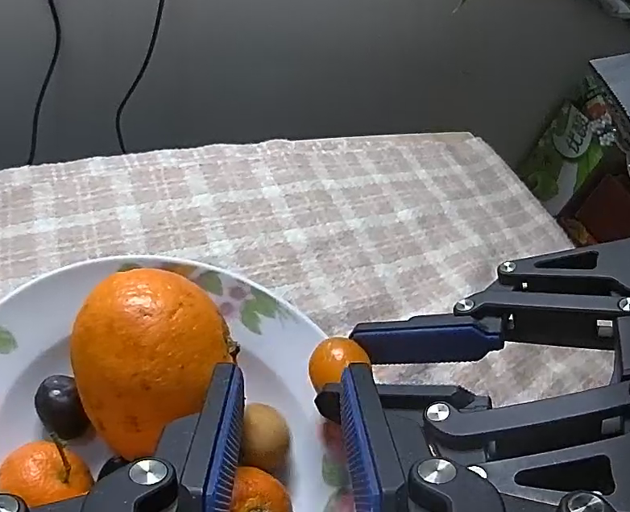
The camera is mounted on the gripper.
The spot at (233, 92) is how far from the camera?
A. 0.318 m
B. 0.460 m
B

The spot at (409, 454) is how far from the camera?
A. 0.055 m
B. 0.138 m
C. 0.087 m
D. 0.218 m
C

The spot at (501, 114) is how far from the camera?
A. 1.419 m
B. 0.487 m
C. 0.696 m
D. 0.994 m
C

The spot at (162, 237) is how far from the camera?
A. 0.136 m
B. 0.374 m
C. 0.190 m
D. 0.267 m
D

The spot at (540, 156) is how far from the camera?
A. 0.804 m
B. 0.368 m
A

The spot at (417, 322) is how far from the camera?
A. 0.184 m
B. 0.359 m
A

